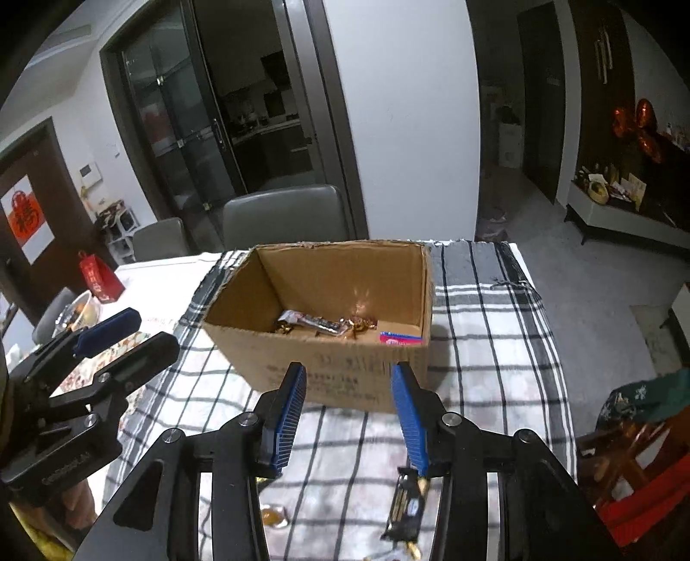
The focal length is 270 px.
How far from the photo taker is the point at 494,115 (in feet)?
7.282

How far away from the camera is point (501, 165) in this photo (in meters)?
2.543

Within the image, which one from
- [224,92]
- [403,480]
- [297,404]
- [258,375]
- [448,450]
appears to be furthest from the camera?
[224,92]

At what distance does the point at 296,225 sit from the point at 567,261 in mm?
1802

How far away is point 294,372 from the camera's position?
0.344 ft

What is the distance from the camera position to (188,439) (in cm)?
6.2

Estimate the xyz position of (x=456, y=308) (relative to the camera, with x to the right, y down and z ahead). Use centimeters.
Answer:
(17.1, 1.8, 40.2)

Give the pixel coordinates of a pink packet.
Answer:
[402,339]

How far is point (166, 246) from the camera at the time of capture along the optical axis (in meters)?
0.743

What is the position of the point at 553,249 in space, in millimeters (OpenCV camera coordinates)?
(1471, -344, 1479)

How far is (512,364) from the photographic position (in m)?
0.311

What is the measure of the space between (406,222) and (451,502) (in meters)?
1.408

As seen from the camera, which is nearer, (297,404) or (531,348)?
(297,404)

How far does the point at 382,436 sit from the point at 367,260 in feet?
0.707

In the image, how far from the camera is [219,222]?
66.66 inches

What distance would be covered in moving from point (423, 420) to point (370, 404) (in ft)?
0.718

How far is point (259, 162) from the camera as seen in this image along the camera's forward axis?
9.965 ft

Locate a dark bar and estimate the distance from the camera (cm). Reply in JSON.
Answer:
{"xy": [408, 508], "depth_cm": 21.1}

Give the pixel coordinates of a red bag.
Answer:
[98, 278]

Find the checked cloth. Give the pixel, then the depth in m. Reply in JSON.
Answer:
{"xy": [483, 329], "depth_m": 0.365}

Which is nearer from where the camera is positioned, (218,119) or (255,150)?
(218,119)
